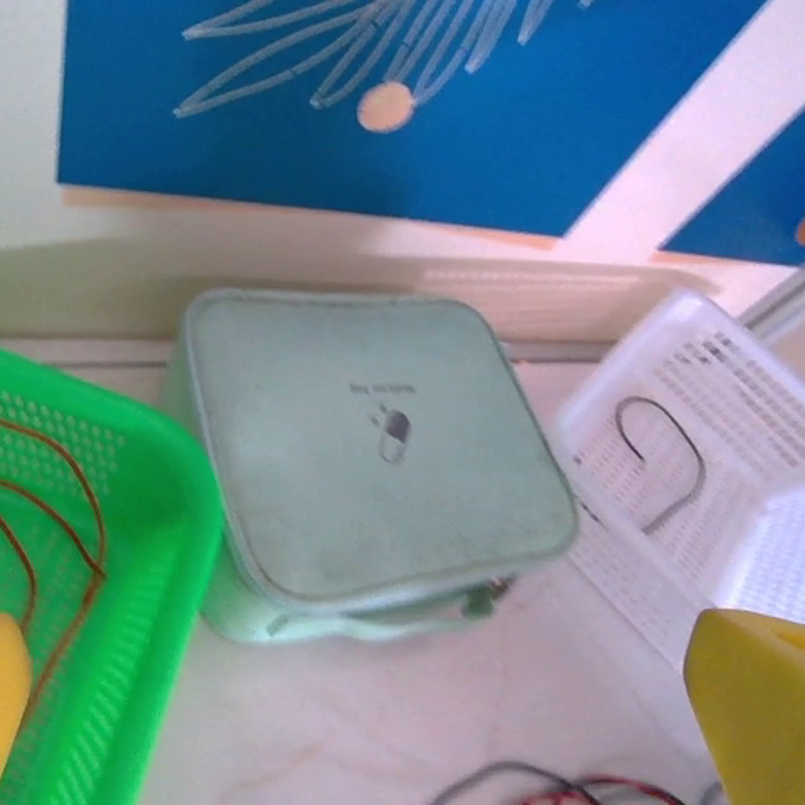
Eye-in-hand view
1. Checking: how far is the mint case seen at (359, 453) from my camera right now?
around 42.1cm
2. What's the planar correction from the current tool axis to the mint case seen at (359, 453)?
right: 0.7cm, down: 14.0cm
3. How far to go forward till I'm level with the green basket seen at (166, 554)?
around 21.4cm
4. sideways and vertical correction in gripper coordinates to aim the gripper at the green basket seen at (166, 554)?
left: 9.8cm, down: 15.6cm
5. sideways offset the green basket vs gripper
left: 9.8cm
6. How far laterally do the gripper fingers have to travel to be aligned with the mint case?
right: 0.7cm
